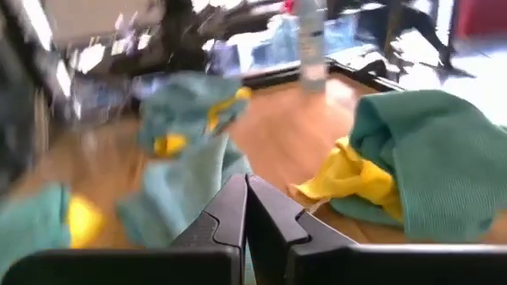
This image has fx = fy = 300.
Query: To grab the teal microfiber towel seen at <422, 133>, should the gripper move toward the right or left side of the image?
Result: right
Query: Suppose the picture is shown in a mirror. Does the small yellow cloth seen at <349, 176> then appear on the right?
Result: no
